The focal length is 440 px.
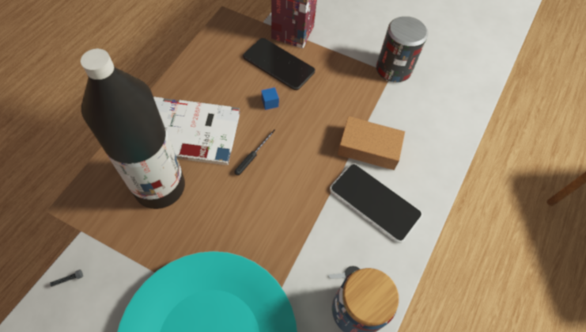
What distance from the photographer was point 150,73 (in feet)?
5.944

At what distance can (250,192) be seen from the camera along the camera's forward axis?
0.745m

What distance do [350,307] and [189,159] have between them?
38.4 cm

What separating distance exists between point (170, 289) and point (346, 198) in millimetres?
317

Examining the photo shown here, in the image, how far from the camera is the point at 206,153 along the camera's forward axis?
2.508 ft

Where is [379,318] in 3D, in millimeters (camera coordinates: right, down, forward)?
(110, 193, 553)

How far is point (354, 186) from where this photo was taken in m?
0.750

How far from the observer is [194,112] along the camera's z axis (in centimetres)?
80.6

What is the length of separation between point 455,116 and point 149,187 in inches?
22.63

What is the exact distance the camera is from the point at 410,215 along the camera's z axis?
728 millimetres

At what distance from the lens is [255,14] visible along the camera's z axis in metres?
2.002

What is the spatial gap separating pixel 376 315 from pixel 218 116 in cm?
44.7

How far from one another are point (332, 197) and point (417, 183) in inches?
6.10

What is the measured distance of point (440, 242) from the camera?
1.510 m

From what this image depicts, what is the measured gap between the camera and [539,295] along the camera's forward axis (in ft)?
4.710

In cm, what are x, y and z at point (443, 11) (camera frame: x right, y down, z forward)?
(33.6, -34.5, 98.1)

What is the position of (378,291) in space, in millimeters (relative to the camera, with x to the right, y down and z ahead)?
(111, 164, 569)

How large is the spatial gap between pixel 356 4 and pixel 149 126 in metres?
0.623
